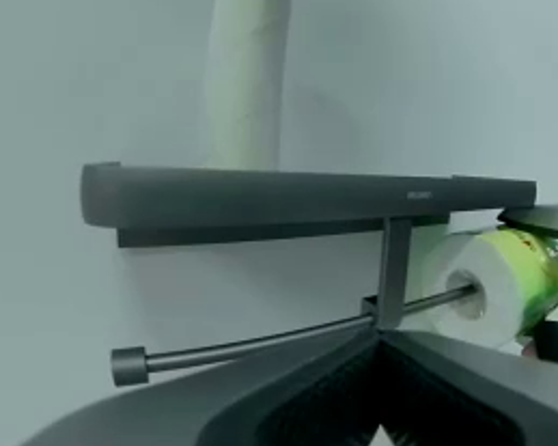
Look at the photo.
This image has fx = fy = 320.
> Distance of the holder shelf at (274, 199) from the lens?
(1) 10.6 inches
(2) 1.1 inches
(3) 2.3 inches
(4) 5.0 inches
(4)
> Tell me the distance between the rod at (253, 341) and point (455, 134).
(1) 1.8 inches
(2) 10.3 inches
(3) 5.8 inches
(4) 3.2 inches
(2)
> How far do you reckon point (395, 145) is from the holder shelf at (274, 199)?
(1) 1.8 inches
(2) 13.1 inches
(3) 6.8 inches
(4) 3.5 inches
(3)
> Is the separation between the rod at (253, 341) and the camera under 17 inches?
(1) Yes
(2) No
(1)
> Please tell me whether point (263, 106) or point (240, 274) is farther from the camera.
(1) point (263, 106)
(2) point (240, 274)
(2)
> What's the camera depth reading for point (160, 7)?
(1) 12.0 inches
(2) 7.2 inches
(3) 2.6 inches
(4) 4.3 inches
(2)
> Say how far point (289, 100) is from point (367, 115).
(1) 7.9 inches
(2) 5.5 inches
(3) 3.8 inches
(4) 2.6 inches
(4)
